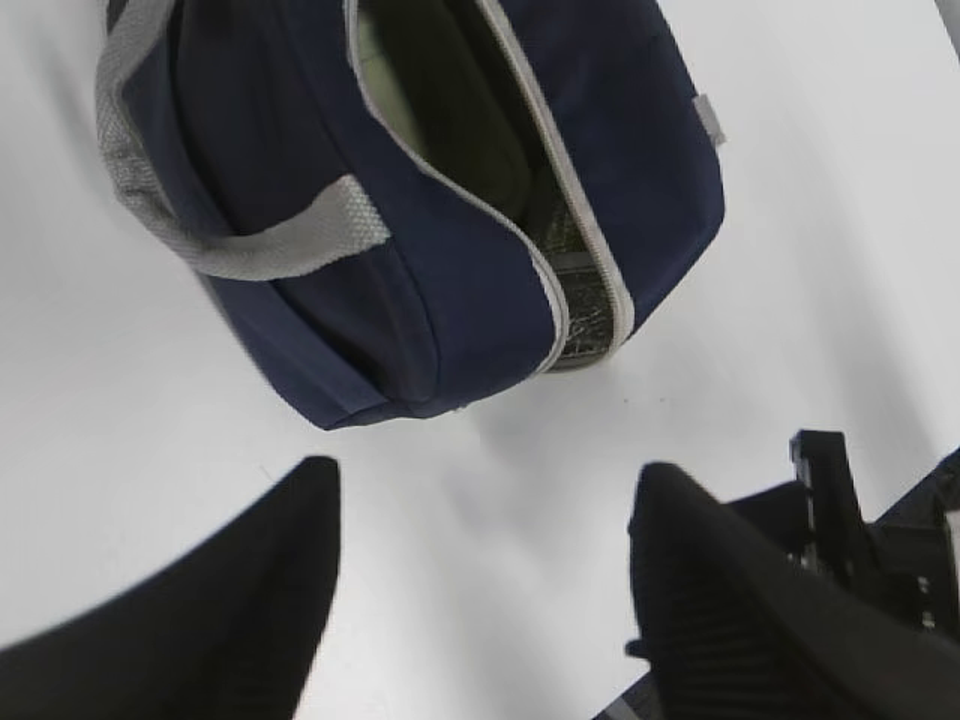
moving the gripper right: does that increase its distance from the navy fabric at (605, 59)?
no

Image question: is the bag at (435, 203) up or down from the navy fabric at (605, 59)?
down

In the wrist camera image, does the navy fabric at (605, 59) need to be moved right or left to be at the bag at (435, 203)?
left

